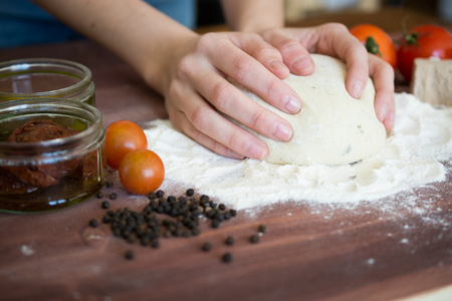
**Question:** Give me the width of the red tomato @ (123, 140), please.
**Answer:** Roughly 3.0 centimetres

